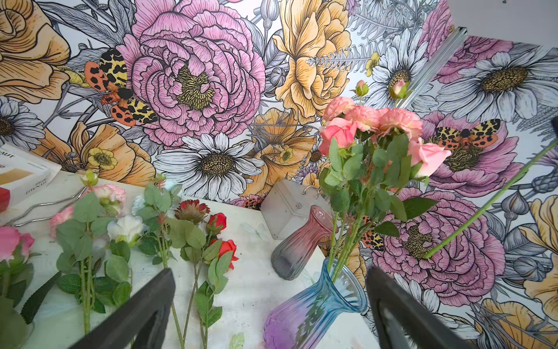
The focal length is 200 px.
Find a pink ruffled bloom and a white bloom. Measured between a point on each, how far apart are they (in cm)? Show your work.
Pink ruffled bloom: pixel (460, 272), depth ≈ 57.7 cm
White bloom: pixel (500, 89), depth ≈ 60.3 cm
Gap across the image ≈ 53.7 cm
Depth gap = 60.3 - 57.7 = 2.6 cm
Straight-line distance = √(gap across the image² + depth gap²) = √(53.7² + 2.6²) = 53.8 cm
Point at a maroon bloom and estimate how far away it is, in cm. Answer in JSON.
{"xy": [477, 170], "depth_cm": 60.0}
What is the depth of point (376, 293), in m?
0.09
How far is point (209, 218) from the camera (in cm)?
59.8
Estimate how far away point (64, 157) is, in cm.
45.7
